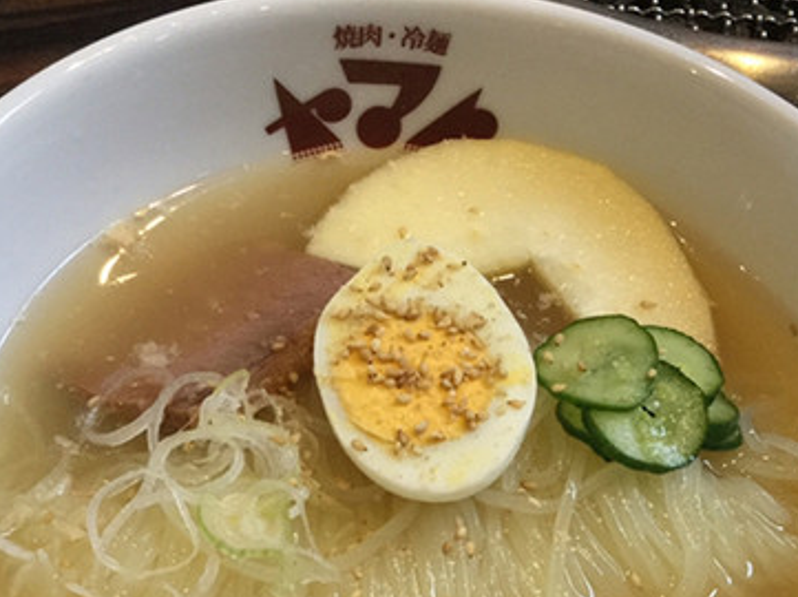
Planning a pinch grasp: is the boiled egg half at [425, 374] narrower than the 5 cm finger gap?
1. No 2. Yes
2
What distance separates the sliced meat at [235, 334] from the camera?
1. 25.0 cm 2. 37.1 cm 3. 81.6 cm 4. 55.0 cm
2
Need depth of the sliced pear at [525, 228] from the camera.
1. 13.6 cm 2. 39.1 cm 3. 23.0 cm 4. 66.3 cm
2
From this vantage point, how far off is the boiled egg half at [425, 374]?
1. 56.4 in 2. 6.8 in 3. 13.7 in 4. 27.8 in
3
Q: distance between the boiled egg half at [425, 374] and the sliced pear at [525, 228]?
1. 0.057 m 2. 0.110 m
1
